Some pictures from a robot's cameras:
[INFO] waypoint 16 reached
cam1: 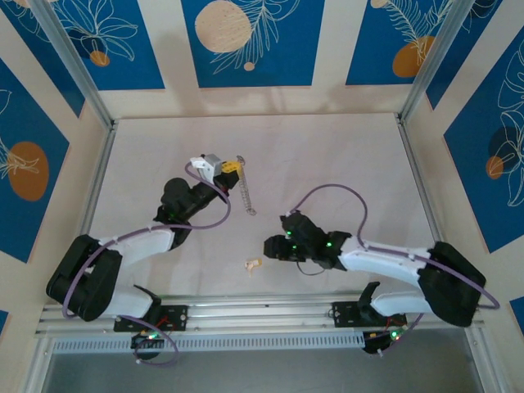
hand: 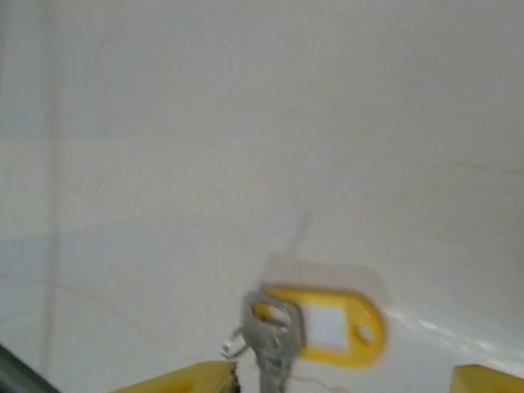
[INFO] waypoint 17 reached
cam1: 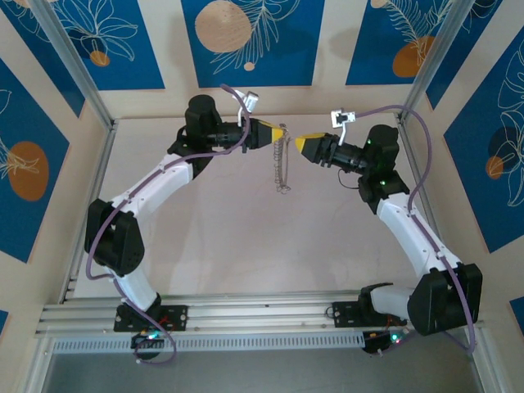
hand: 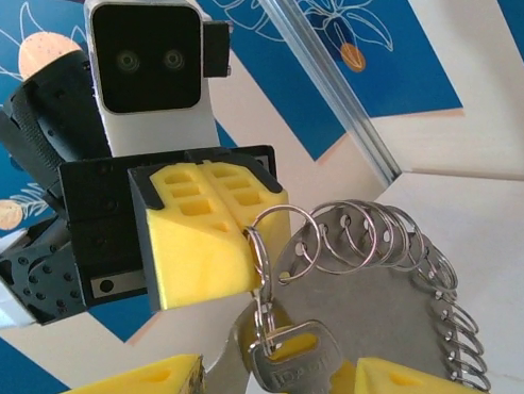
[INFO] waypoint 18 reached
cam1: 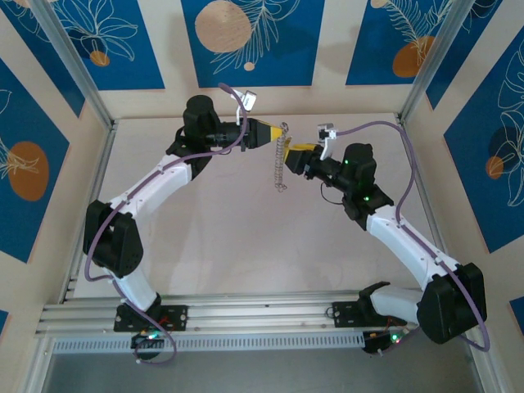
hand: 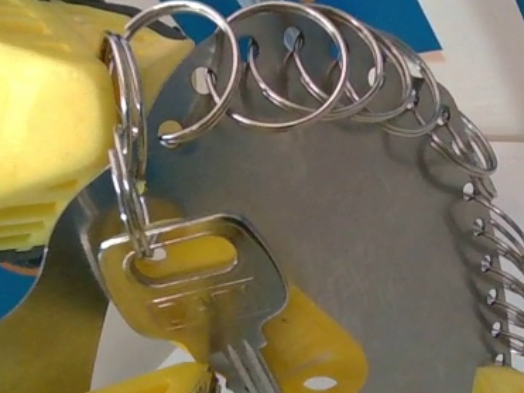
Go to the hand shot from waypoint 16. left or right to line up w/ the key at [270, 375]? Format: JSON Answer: {"result": "left"}
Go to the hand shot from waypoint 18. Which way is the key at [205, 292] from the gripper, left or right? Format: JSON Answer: {"result": "left"}
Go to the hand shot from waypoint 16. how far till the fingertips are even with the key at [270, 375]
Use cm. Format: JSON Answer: {"result_cm": 6.4}
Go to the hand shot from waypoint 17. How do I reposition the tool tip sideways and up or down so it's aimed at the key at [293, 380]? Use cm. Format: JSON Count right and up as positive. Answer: {"right_cm": 0.4, "up_cm": -1.9}
